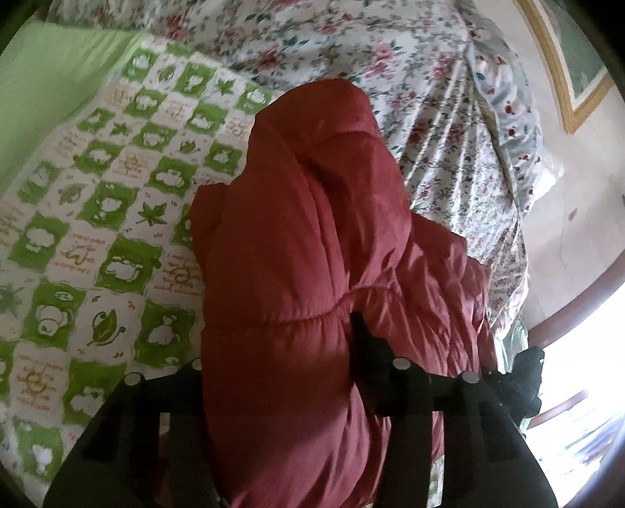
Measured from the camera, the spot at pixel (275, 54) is 22.0 centimeters away.
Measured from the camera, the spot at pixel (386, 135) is 32.3 centimeters away.
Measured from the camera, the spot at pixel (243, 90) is 24.0 centimeters away.
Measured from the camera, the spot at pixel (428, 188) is 42.2 centimeters away.
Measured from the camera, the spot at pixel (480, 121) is 31.9 centimeters away.
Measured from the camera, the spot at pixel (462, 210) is 47.7 centimeters away.
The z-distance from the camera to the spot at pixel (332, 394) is 7.7 centimeters.
